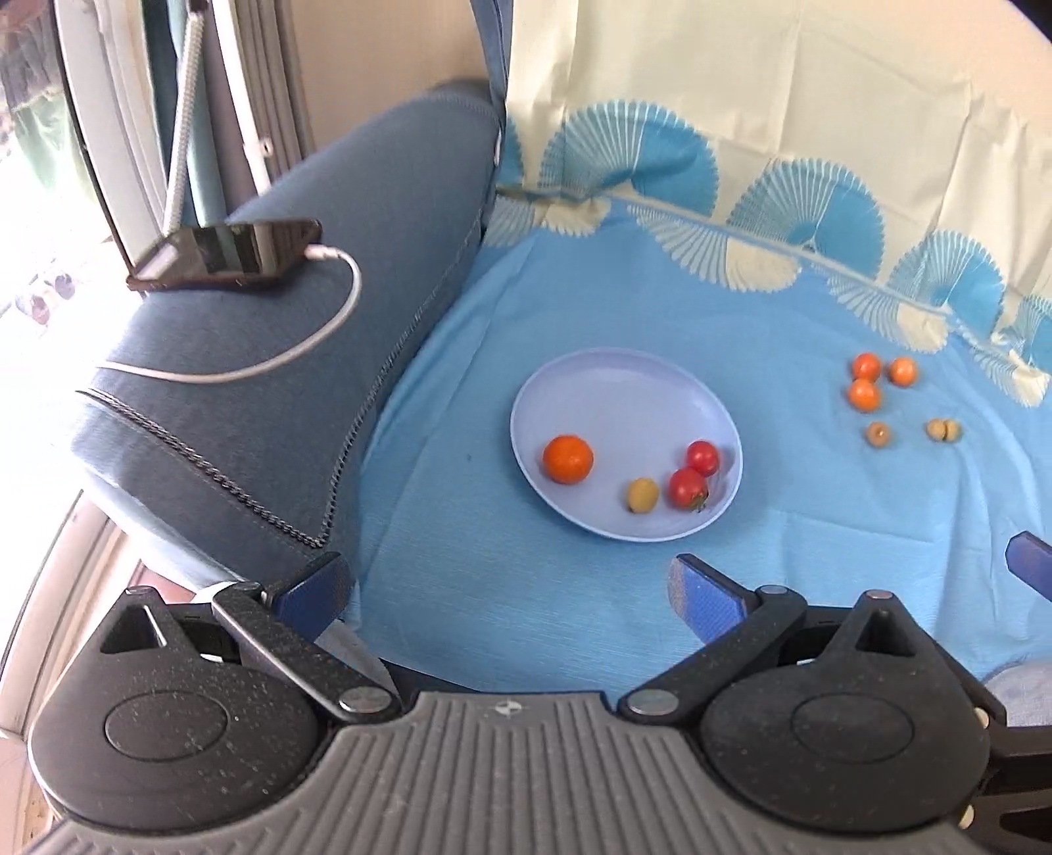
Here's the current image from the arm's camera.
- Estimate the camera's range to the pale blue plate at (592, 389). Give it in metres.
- 0.430m, roughly.
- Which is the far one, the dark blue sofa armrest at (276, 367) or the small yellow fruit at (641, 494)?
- the small yellow fruit
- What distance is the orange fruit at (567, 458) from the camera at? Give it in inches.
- I'd say 14.3in.
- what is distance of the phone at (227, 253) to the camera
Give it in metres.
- 0.285m.
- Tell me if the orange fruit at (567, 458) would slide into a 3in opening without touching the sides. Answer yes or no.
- Yes.
